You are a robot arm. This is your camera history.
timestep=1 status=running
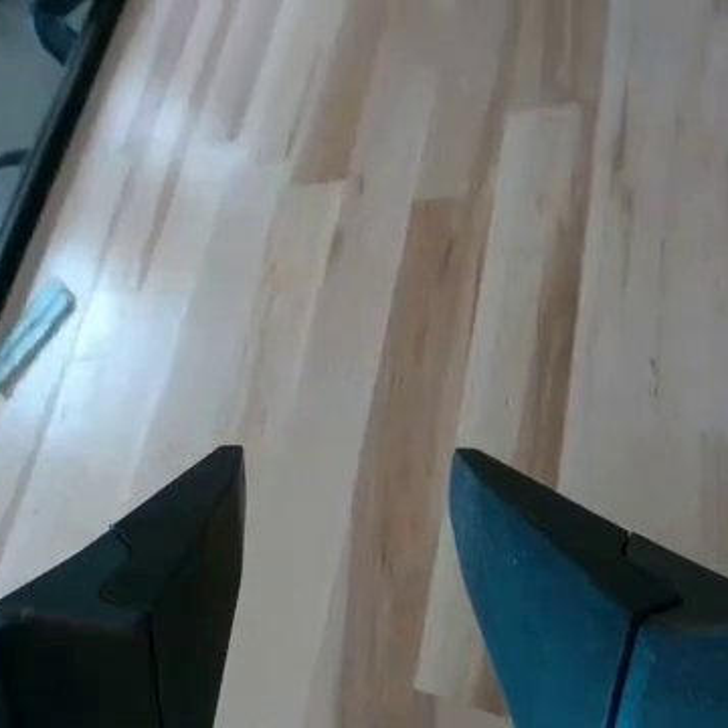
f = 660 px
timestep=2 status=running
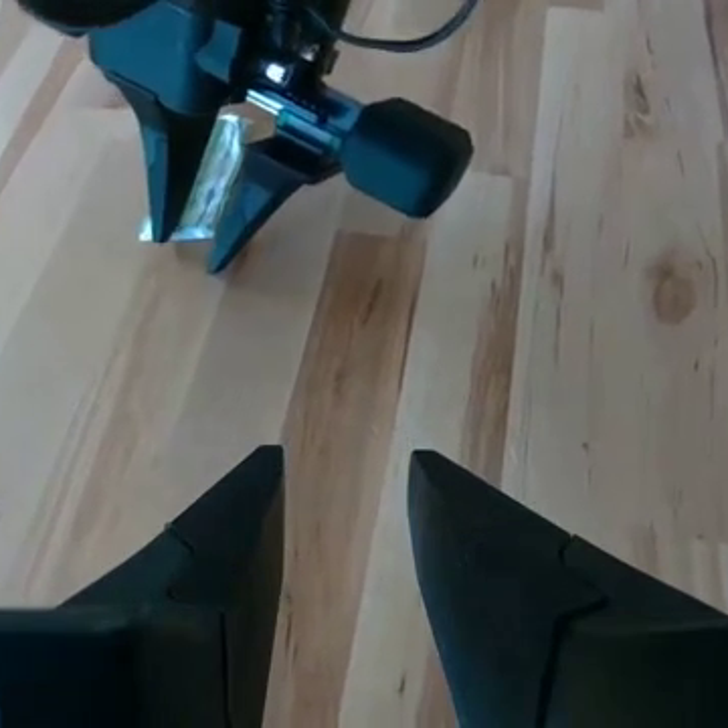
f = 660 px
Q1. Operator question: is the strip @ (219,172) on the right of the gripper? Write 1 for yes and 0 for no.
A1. 0

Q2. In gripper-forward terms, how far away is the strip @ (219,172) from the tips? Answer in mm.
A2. 232 millimeters

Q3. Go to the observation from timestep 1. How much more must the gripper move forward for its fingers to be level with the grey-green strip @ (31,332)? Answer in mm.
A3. 353 millimeters

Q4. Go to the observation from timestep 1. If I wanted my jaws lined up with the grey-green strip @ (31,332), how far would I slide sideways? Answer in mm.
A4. 203 millimeters to the left

